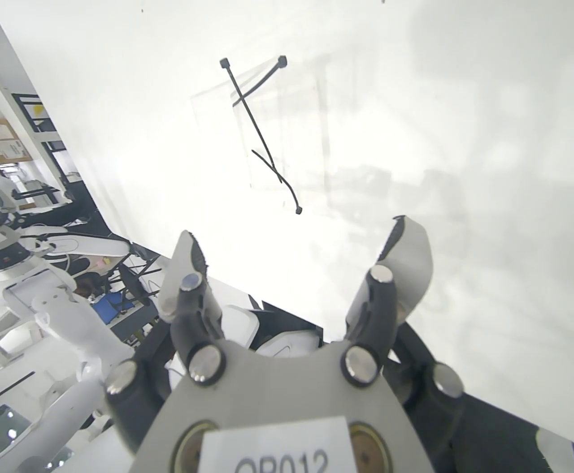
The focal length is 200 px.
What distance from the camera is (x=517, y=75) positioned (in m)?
0.10

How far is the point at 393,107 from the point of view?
0.13 meters

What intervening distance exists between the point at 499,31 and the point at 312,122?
11.0cm

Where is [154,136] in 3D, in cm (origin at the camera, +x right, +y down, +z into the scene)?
(-21.8, -12.6, 29.5)

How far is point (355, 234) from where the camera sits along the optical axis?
0.18 meters

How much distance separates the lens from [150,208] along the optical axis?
418 mm

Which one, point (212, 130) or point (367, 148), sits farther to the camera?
point (212, 130)

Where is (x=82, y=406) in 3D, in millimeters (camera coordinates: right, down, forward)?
(-554, 468, 495)

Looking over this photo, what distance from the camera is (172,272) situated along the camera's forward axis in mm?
93

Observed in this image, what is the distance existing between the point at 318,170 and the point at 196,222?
262 millimetres

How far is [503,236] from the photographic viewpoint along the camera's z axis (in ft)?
0.40

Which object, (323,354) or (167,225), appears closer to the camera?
(323,354)

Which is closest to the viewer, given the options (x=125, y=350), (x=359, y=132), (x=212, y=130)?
(x=359, y=132)

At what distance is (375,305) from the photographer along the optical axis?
0.07 m

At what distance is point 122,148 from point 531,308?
1.831 ft

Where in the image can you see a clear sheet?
[304,133]

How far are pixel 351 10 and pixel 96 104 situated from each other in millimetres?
442

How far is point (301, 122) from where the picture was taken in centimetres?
16.6
